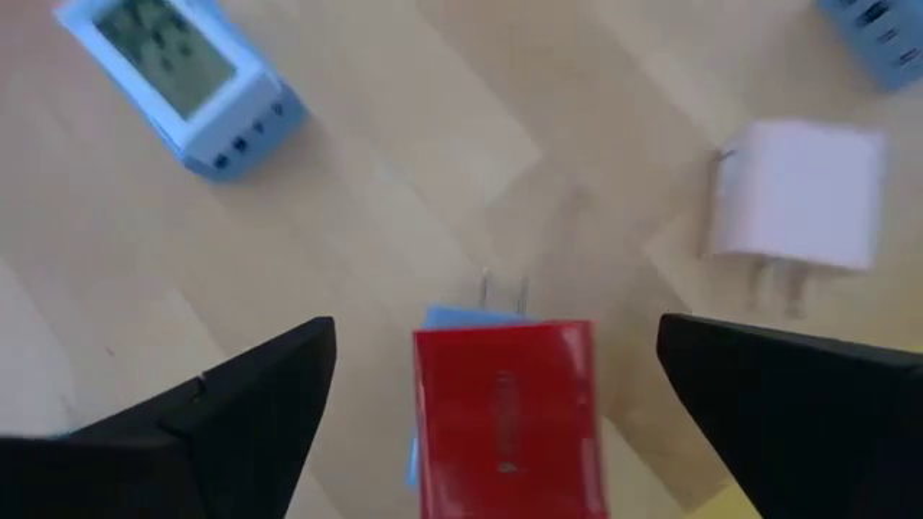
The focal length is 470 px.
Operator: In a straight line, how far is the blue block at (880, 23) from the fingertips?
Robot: 17.2 cm
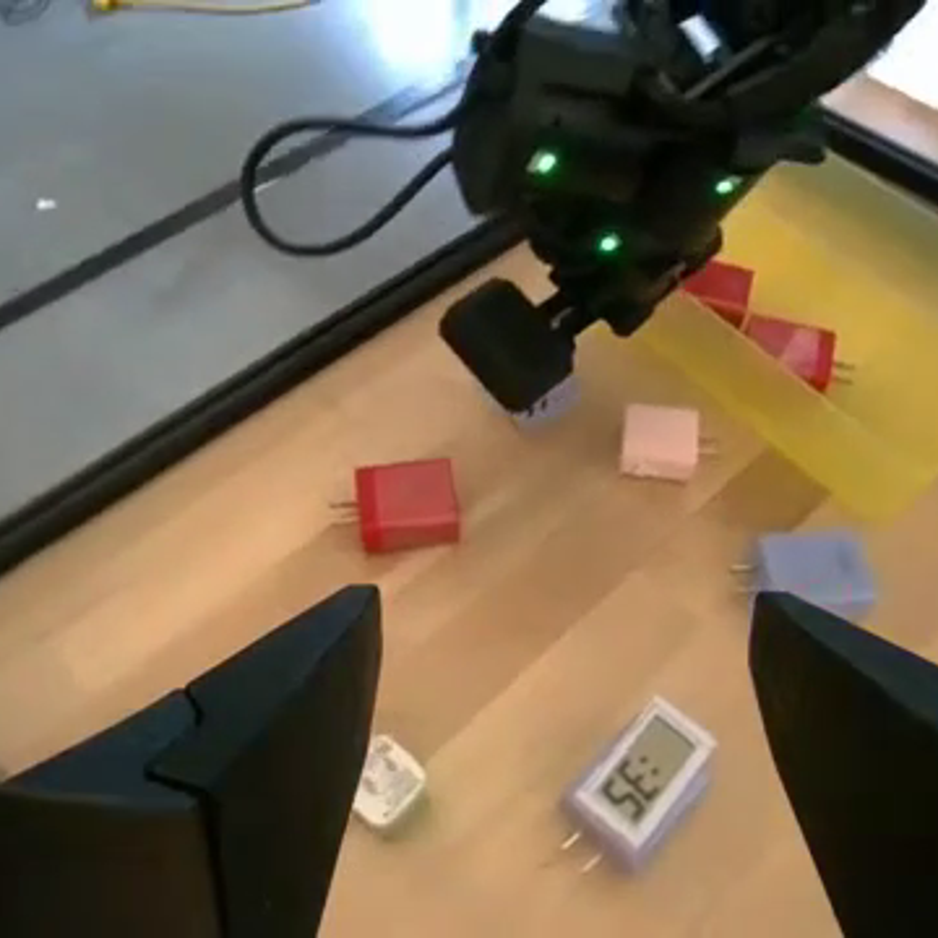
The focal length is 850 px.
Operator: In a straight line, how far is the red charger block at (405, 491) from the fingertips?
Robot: 36.8 cm
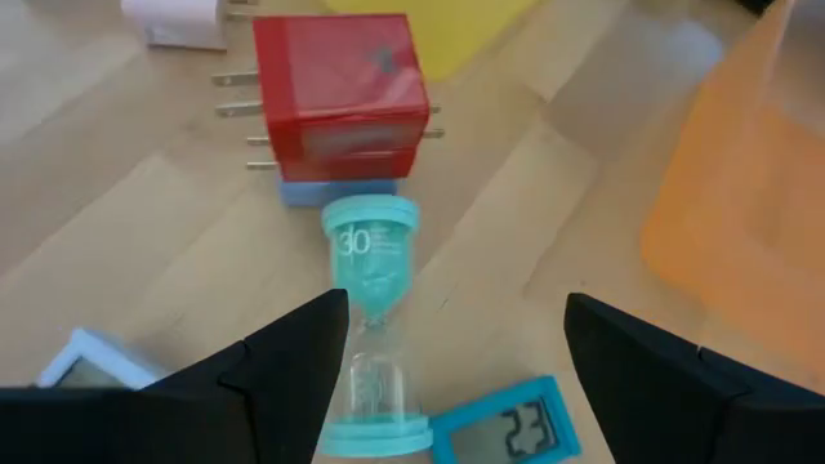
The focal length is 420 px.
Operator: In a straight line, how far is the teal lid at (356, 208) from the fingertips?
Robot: 7.0 cm
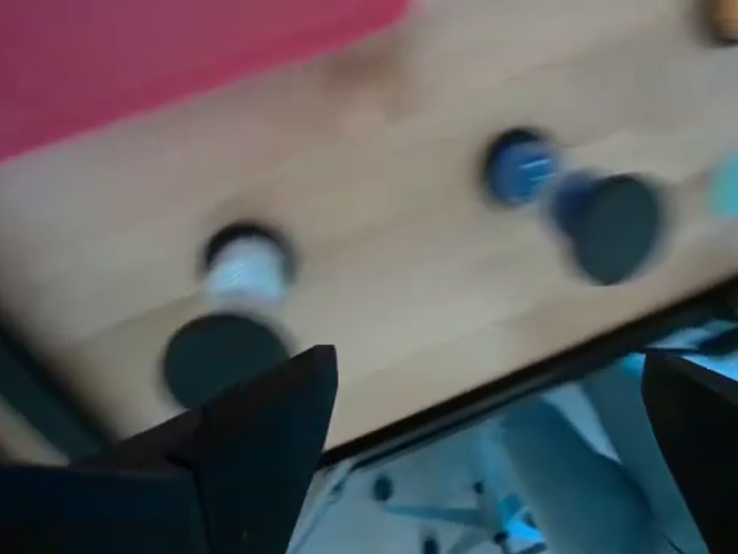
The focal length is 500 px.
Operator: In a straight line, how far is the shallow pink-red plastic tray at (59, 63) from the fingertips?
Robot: 21.9 cm
